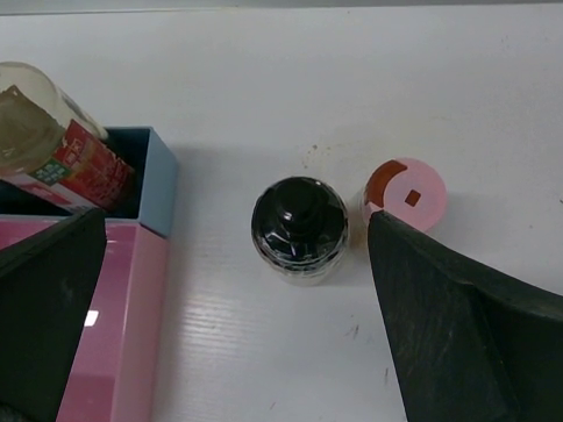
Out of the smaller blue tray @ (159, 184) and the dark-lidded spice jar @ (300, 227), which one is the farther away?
The smaller blue tray, by depth.
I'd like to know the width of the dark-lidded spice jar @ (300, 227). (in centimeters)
Looks like 5.7cm.
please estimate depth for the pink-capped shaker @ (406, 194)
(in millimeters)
It's about 270mm away.
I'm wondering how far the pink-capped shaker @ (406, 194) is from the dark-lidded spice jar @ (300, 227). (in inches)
Just about 2.8in.
